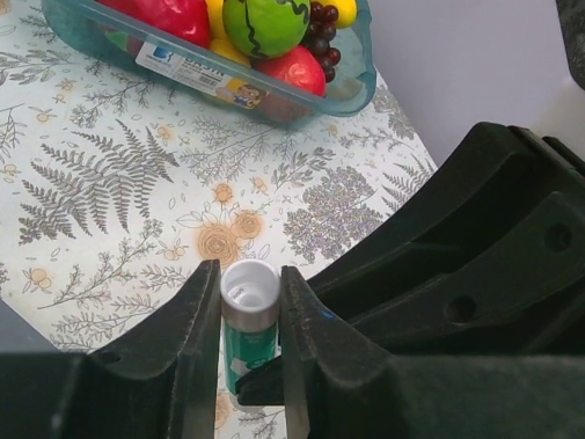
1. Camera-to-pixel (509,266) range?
5.3 inches.
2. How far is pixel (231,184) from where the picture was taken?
I'd estimate 17.8 inches.
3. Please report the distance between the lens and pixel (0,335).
11.3 inches from the camera.
